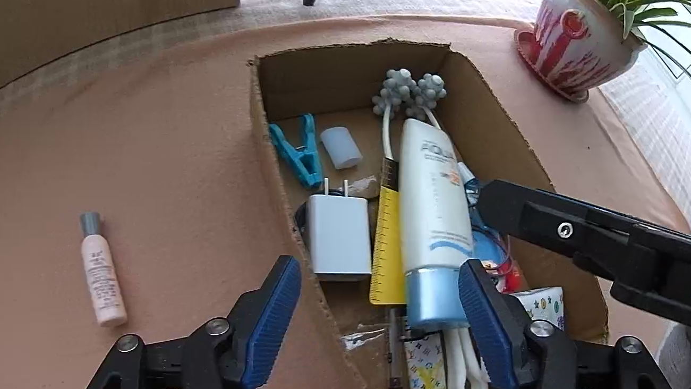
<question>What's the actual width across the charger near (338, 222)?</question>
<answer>3.5 cm</answer>
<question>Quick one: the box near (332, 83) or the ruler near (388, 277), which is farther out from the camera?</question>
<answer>the box</answer>
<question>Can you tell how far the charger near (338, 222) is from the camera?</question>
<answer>18.2 cm</answer>
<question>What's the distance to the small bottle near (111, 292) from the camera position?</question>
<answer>12.9 cm</answer>
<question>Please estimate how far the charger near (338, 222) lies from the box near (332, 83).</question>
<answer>10.5 cm</answer>
